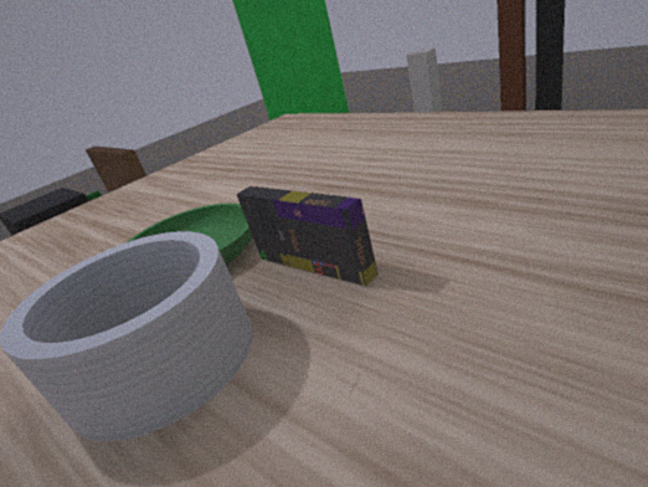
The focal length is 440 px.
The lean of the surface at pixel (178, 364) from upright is 0 degrees.
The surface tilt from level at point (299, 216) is 90 degrees.
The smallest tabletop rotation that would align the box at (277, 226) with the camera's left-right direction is 41 degrees.
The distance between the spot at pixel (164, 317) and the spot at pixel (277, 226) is 10.3 cm.
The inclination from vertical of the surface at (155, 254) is 0 degrees.
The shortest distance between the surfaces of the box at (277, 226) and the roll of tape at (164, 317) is 4.3 cm.
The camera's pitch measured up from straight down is 63 degrees.
